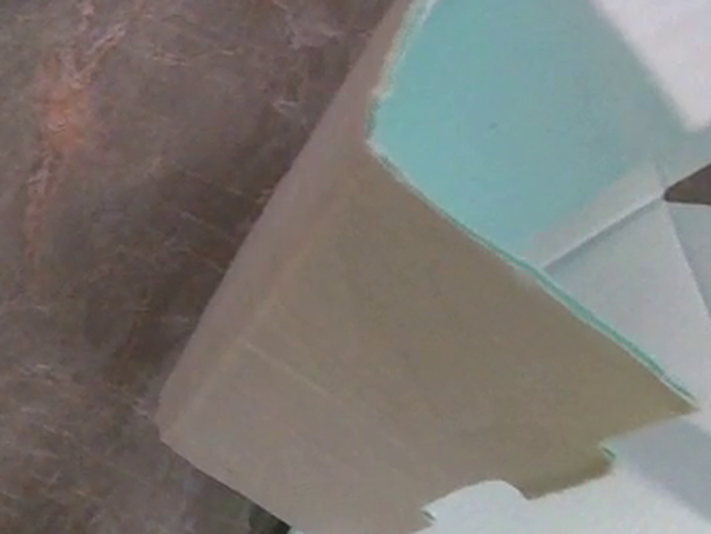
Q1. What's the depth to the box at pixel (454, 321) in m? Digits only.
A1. 0.088

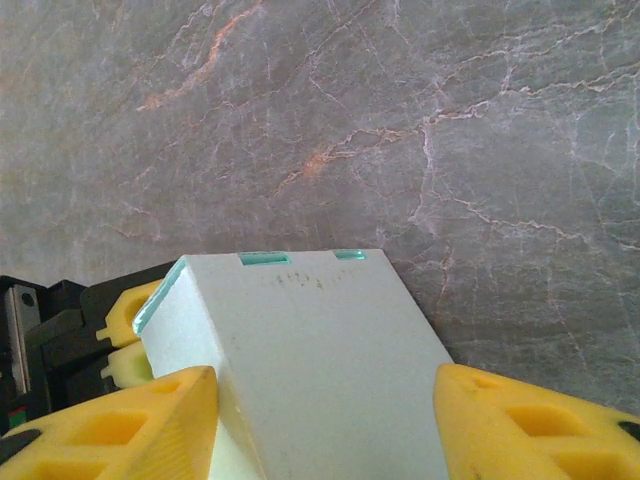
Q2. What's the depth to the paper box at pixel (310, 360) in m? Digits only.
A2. 0.109

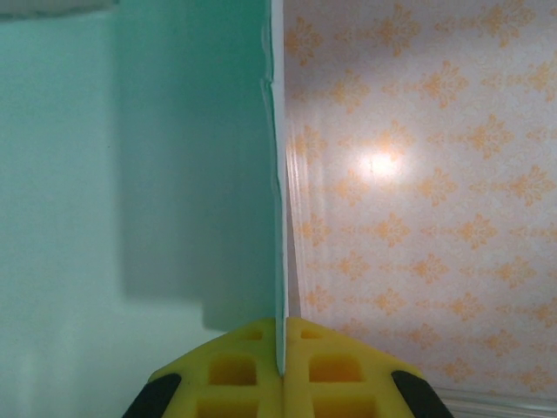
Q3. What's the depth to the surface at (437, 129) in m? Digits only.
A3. 0.466

